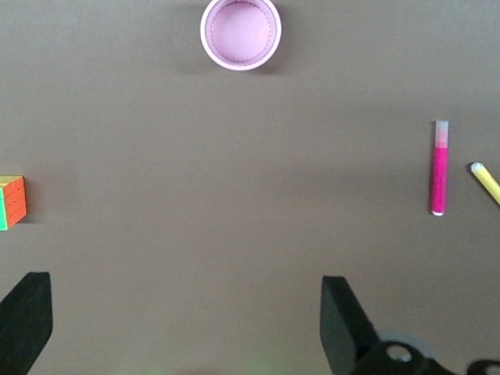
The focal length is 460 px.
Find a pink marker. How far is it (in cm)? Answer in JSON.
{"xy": [441, 125], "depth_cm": 61.0}
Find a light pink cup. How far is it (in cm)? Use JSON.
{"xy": [241, 27], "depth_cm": 60.0}
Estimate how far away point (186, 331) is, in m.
0.69
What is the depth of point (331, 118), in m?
0.62
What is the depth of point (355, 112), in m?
0.62
